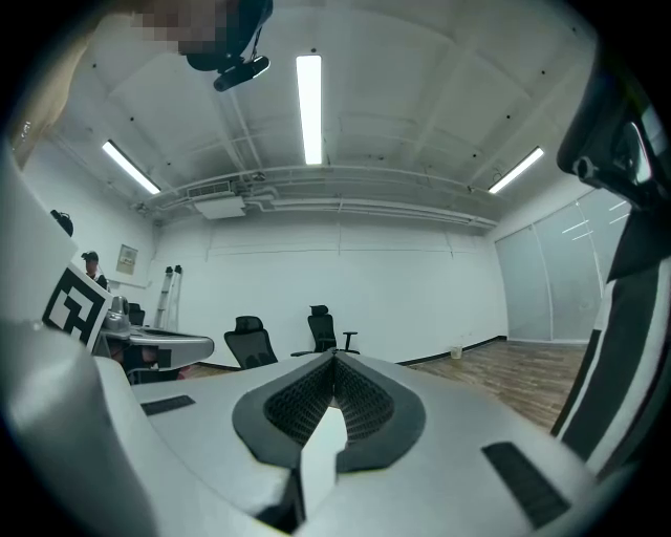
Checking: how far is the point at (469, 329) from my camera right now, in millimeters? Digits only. 2561
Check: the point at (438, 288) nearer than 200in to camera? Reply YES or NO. YES.
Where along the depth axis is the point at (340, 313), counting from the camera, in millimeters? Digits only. 2516
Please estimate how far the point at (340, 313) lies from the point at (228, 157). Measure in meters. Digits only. 3.192
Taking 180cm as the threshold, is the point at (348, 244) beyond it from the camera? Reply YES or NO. YES.
